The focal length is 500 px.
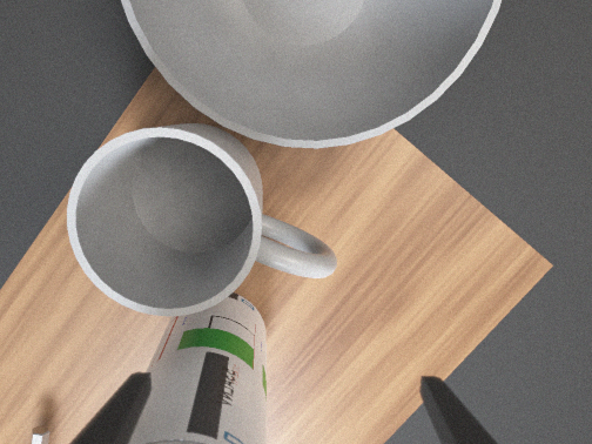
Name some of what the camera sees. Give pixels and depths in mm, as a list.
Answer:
- mug (180, 221): 251 mm
- can (199, 428): 145 mm

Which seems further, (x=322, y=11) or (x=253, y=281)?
(x=253, y=281)

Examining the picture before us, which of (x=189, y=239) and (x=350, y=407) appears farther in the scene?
(x=350, y=407)

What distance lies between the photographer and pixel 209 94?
20.7 centimetres

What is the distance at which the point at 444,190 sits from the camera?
26.0cm

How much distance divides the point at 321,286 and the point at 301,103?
0.097 m

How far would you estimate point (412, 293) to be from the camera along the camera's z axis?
0.271 meters

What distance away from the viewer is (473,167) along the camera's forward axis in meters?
0.259

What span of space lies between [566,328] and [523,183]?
0.292 feet

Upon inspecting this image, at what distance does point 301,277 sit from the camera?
0.872 feet

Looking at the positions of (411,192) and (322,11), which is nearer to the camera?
(322,11)

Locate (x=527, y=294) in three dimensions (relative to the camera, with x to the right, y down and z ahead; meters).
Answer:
(0.127, 0.040, 0.276)

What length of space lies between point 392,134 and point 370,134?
0.055 meters

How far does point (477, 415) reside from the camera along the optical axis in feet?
0.953

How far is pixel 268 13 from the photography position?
0.766 feet

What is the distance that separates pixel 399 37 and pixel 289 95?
0.056 meters

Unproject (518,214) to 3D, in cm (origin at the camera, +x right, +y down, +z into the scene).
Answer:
(11.7, -0.4, 26.6)

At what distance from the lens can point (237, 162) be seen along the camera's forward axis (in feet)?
0.573
